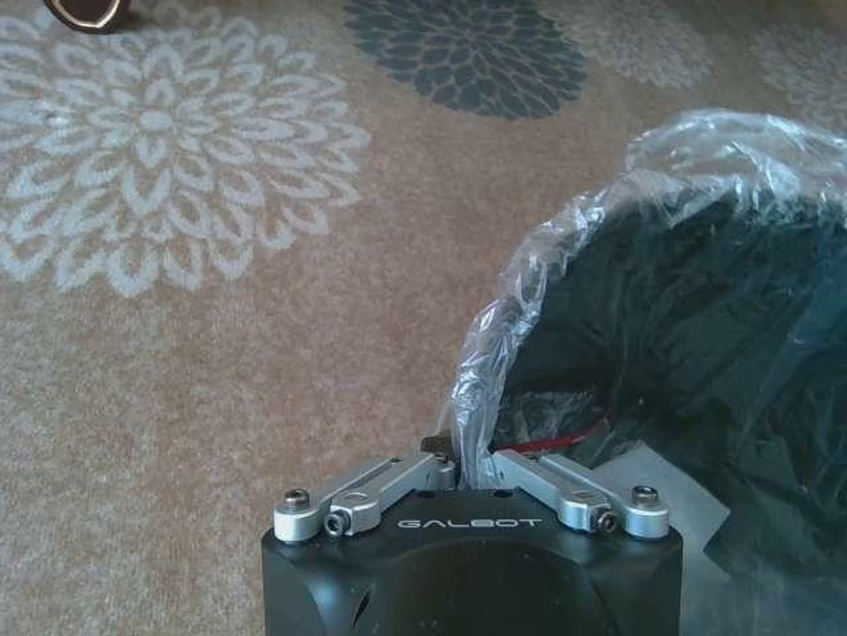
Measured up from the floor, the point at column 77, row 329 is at 0 centimetres.
